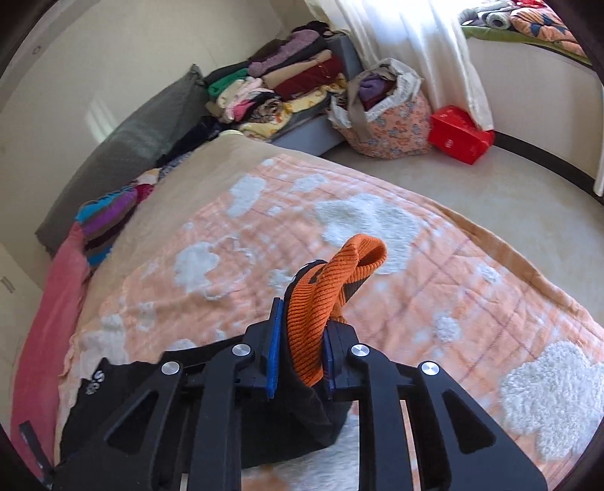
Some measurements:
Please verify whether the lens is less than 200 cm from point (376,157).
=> yep
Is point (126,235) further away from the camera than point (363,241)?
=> yep
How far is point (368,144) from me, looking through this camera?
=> 110.8 cm
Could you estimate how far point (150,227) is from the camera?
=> 65.9 cm
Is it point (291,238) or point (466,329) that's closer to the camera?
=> point (466,329)
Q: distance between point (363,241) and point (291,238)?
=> 16.2 cm
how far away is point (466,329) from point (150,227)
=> 82.6 cm
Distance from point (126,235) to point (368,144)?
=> 126.7 cm
